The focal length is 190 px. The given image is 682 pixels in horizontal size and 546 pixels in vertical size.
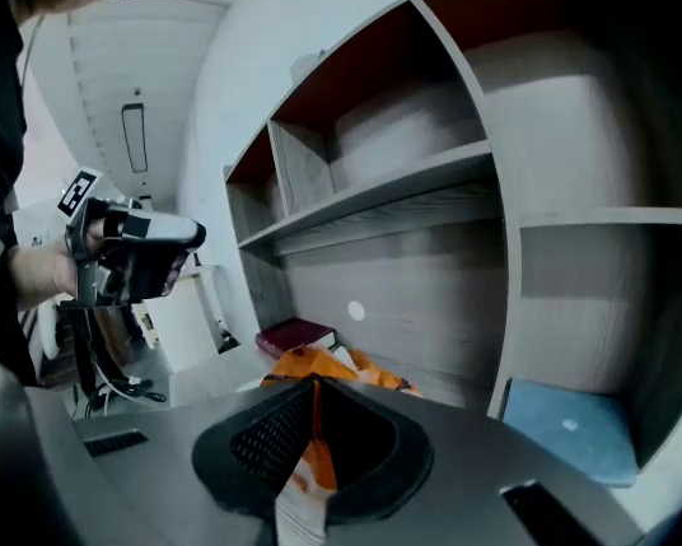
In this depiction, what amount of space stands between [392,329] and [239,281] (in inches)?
36.20

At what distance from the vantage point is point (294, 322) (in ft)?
2.007

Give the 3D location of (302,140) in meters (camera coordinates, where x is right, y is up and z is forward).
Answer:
(-0.075, 0.278, 0.357)

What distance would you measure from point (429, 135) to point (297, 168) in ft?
0.787

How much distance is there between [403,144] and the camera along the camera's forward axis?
0.292m

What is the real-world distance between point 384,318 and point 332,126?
43.6cm

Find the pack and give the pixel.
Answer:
(340,362)

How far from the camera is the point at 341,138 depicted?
36.8 cm

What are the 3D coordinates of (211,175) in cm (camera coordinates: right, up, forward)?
(-80.9, 64.7, 101.2)

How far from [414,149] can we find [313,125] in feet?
0.739

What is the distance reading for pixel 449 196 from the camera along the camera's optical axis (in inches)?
10.12

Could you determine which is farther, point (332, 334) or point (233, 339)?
point (233, 339)

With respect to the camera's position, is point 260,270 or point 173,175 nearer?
point 260,270

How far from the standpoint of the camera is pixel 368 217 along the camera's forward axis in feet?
1.166

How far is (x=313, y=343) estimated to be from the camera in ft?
1.518

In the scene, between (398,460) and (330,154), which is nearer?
(398,460)

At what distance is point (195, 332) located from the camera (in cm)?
86.9

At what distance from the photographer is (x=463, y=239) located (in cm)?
27.0
